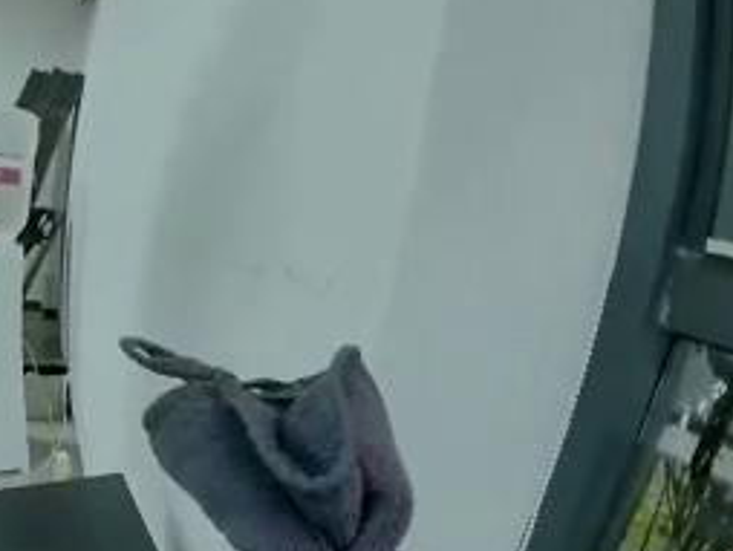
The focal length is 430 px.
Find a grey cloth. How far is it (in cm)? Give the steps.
Position in the image: (295, 471)
Edges: (199, 507), (395, 448)
Size in the image = sqrt((395 - 199)**2 + (507 - 448)**2) = 205 px
Actual size ~ 4.9 cm
Distance = focal length * actual size / size in the image = 430 * 4.9 / 205 = 10.3 cm
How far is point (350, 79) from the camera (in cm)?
19.6
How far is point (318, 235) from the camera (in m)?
0.217
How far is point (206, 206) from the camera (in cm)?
35.4
